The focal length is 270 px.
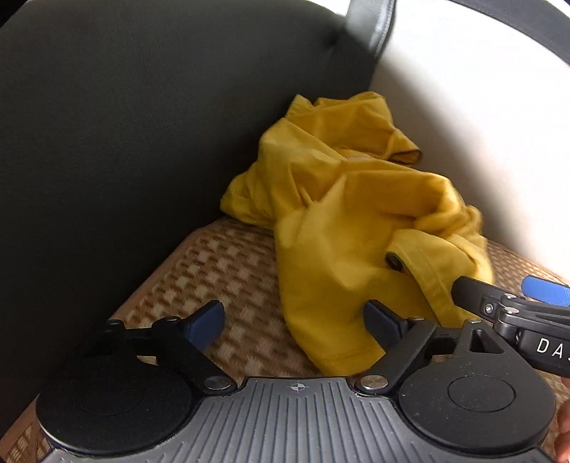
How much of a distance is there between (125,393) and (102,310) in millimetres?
145

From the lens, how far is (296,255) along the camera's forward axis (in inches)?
6.26

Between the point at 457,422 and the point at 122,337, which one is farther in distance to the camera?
the point at 122,337

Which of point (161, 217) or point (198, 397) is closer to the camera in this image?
point (198, 397)

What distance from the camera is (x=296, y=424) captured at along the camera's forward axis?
4.5 centimetres

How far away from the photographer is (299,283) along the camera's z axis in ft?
0.510

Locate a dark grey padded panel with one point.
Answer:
[124, 142]

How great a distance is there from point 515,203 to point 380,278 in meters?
0.343

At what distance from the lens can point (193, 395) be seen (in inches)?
2.07

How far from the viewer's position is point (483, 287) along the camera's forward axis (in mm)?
117

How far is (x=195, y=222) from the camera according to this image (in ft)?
0.727

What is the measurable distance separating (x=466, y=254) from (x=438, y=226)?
0.029 metres

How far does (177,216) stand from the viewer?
0.207 metres

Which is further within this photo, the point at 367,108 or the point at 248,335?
the point at 367,108

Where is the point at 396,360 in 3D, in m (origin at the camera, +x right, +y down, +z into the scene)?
(0.030, 0.036, 0.067)

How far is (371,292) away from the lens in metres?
0.155

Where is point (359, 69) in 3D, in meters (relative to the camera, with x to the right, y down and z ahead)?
(0.099, -0.246, 0.323)

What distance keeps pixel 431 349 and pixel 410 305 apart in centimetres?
8.5
